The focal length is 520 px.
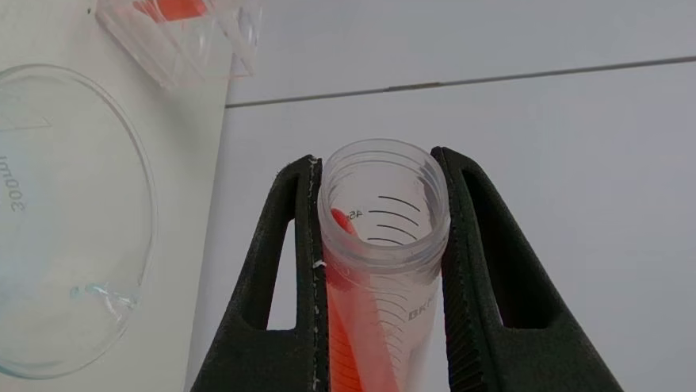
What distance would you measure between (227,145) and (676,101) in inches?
14.29

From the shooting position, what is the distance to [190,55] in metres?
0.342

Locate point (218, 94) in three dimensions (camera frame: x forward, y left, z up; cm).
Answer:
(45.9, 11.6, 9.0)

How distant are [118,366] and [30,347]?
0.190 m

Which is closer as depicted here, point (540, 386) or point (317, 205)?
point (540, 386)

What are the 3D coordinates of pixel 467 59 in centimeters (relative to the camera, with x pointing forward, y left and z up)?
(44.4, -10.2, 11.6)

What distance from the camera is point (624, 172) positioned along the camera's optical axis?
381 mm

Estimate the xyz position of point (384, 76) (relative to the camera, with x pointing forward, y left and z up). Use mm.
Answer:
(455, -32, 105)

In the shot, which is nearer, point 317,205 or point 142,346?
point 317,205

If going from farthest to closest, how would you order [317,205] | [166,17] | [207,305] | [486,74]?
1. [486,74]
2. [207,305]
3. [166,17]
4. [317,205]

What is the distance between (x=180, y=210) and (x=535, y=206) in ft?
0.868

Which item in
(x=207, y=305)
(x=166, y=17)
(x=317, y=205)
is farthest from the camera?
(x=207, y=305)

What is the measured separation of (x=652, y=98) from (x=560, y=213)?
118 mm

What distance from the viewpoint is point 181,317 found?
37.6 centimetres

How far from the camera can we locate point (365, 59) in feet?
1.529

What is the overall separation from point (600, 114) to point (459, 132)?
0.351ft

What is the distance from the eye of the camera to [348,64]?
46.8 centimetres

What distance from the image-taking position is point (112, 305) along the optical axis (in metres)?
0.154

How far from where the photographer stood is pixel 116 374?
300 mm

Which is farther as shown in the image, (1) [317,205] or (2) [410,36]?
(2) [410,36]

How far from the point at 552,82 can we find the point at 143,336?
360 millimetres

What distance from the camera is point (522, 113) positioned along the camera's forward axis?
415mm

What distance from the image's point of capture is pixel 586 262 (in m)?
0.363
